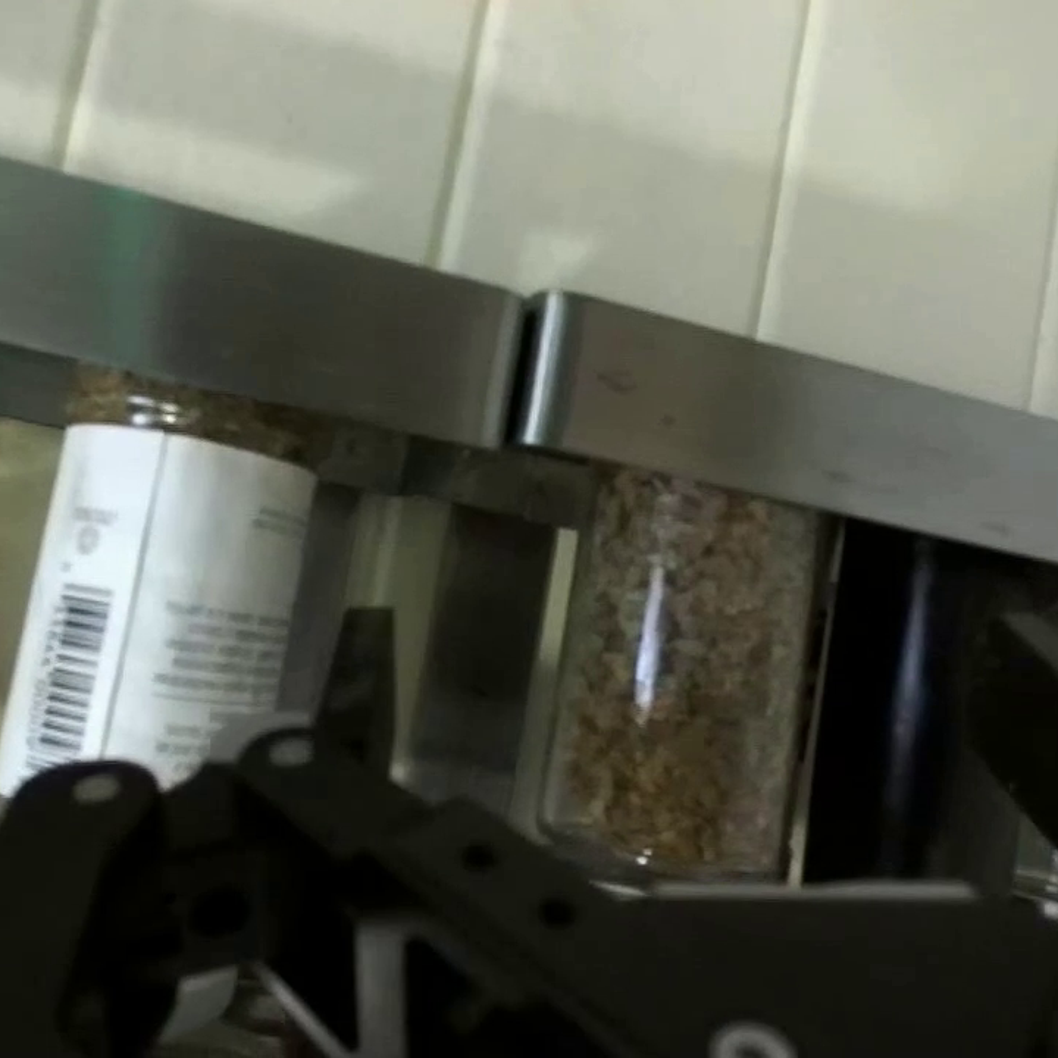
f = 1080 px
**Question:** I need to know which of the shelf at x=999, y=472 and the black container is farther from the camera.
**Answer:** the black container

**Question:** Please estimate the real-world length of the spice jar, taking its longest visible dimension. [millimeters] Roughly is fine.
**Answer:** about 61 millimetres

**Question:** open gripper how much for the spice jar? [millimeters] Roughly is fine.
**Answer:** about 39 millimetres

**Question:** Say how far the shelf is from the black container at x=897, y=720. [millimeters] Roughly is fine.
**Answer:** about 56 millimetres

